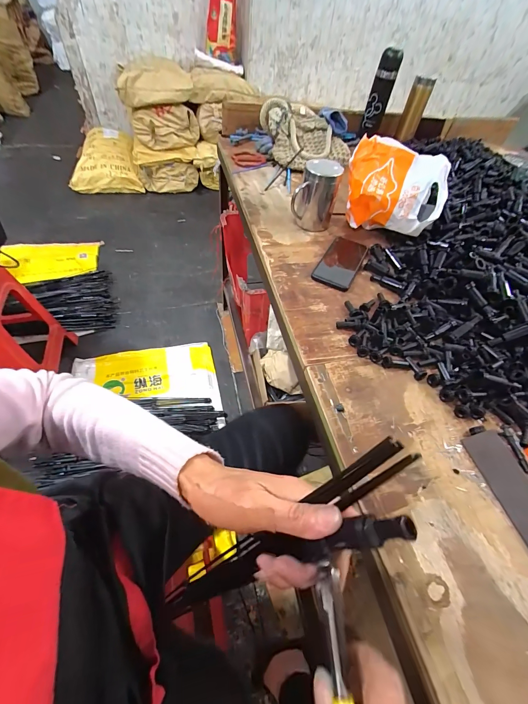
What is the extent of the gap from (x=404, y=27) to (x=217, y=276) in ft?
6.661

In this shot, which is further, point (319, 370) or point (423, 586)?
point (319, 370)

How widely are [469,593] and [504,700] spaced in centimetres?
7.0

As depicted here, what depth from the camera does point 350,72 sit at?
197.9 cm

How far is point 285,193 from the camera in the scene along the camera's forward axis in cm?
76.1

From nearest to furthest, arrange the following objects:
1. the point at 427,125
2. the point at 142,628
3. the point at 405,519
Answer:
the point at 405,519
the point at 142,628
the point at 427,125

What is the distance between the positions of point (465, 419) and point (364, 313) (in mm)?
212

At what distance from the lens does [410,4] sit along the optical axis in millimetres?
1794

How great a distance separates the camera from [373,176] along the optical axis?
1.900 ft

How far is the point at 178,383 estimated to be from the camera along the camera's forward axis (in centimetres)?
122.5

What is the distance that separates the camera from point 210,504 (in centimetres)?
21.3

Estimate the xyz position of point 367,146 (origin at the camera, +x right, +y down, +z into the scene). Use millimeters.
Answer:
(202, -400, 572)

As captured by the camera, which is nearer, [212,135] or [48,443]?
[48,443]

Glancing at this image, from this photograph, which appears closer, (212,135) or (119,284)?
(119,284)

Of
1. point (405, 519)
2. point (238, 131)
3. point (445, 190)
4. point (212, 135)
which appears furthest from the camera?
point (212, 135)

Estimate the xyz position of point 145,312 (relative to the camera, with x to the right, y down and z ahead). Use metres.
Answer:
(-0.564, -0.186, 1.396)

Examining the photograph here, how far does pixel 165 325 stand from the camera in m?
1.386

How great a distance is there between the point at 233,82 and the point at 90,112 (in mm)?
1058

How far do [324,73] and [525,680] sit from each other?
9.400ft

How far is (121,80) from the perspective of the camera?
1839 mm

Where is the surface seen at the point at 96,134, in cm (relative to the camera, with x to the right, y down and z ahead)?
(-113.3, -146.8, 198.5)

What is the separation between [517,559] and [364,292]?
417mm

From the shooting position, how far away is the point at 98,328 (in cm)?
132.4
